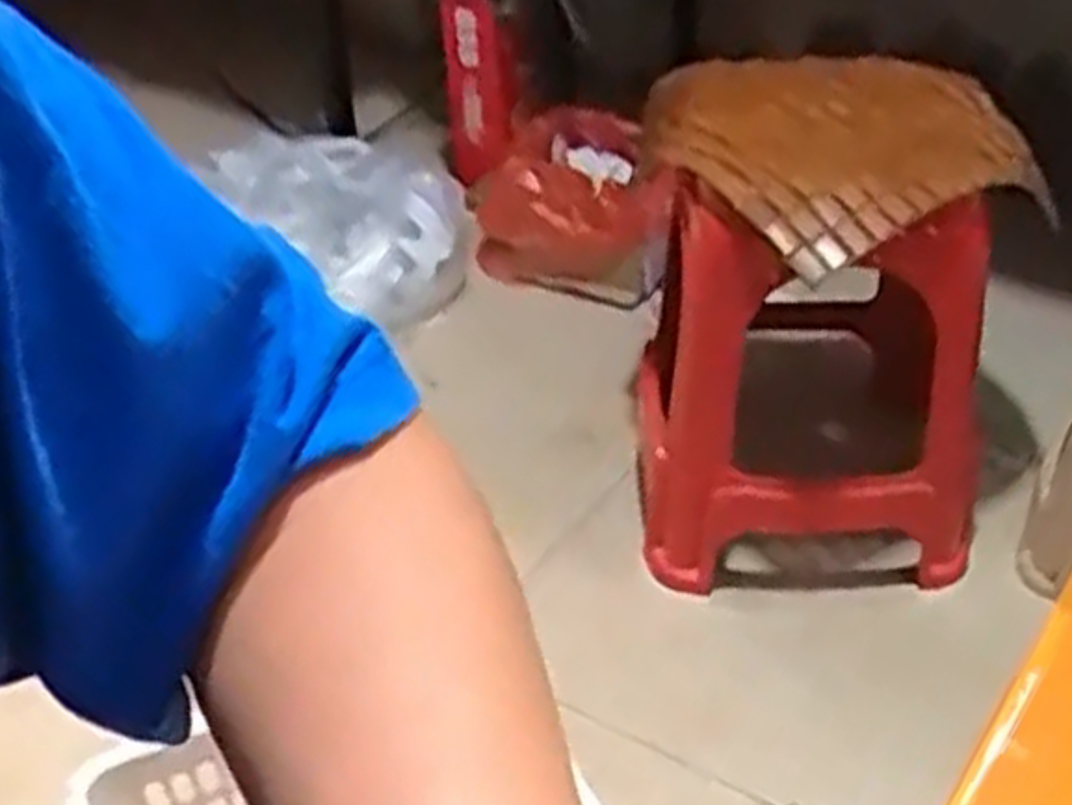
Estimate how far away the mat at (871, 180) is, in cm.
121.0
